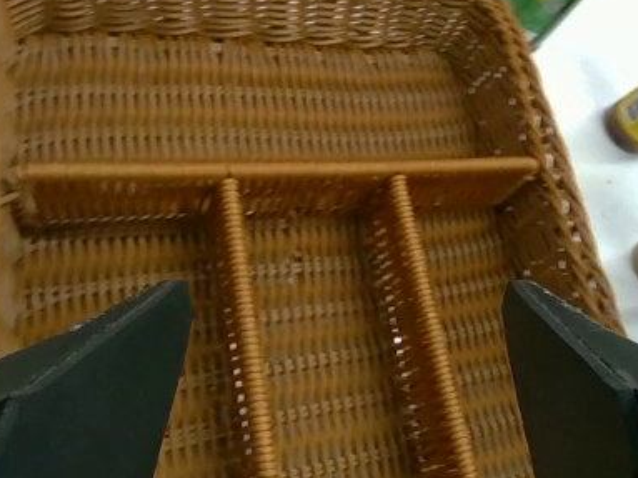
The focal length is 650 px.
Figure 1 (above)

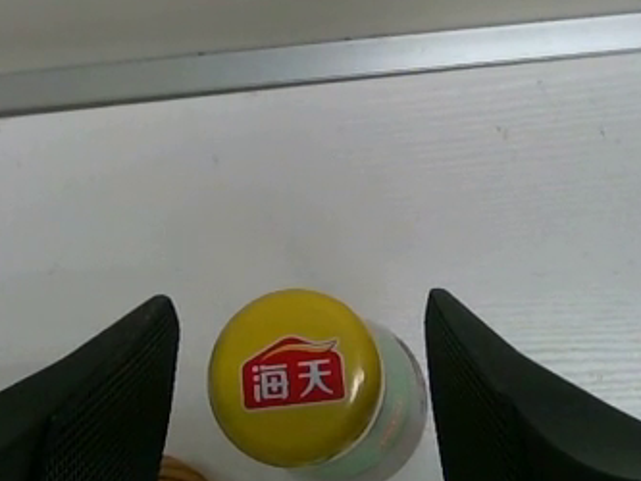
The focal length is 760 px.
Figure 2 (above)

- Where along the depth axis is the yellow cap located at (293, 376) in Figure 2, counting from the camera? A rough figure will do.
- 14 centimetres
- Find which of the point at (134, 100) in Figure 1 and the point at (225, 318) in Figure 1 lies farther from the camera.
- the point at (134, 100) in Figure 1
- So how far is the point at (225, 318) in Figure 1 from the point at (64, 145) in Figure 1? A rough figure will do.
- 12 centimetres
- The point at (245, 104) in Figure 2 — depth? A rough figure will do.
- 37 centimetres
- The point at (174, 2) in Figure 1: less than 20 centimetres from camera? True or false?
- false
